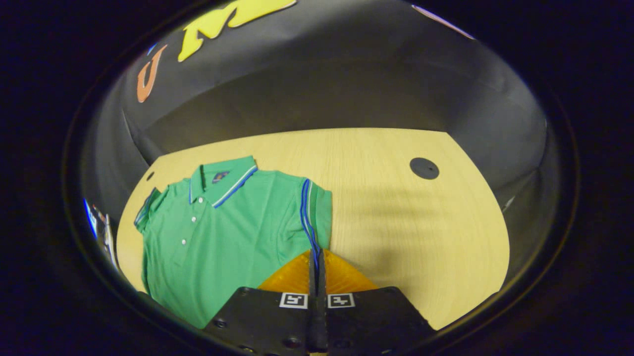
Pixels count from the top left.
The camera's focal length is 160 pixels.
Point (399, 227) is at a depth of 0.162 m.
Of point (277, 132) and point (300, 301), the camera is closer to point (300, 301).
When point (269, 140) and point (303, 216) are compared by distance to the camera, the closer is point (303, 216).
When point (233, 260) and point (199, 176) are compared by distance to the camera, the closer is point (233, 260).
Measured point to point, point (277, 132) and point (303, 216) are 0.266 m apart.
